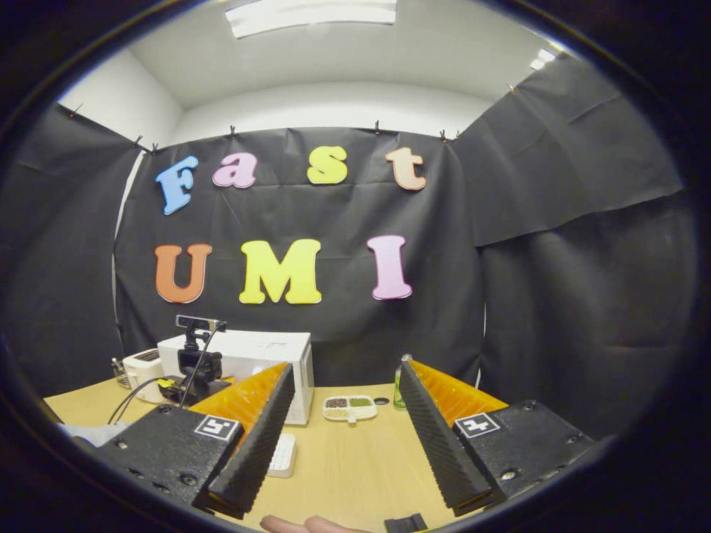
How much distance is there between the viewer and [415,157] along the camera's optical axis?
1040mm

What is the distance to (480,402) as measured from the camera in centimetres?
8.2

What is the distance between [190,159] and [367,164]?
0.896 m

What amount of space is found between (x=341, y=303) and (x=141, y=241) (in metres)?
0.986

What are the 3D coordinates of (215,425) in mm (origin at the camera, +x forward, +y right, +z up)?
(56, -50, -67)

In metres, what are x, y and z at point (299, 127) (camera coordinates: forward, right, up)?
(1.018, -0.276, 0.828)

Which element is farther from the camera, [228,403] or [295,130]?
[295,130]

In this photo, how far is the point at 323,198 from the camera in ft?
3.205

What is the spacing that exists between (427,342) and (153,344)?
1.234 m

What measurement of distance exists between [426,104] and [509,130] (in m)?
0.806

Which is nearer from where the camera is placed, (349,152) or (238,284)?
(238,284)

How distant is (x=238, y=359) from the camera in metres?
0.492

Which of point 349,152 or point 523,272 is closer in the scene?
point 523,272

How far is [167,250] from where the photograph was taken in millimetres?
808

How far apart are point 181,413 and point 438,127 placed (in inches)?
63.86

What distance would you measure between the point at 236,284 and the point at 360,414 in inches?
28.48

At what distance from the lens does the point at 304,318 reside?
0.886 m

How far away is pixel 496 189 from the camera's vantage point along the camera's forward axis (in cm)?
82.6

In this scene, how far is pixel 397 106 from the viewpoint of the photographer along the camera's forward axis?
118.0cm

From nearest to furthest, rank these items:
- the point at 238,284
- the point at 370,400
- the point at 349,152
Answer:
the point at 370,400 → the point at 238,284 → the point at 349,152

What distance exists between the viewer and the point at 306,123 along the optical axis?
106.8 centimetres

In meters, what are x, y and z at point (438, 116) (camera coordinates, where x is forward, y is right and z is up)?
(1.183, 0.565, 1.107)

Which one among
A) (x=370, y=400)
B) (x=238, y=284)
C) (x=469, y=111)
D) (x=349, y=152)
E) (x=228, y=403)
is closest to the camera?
(x=228, y=403)
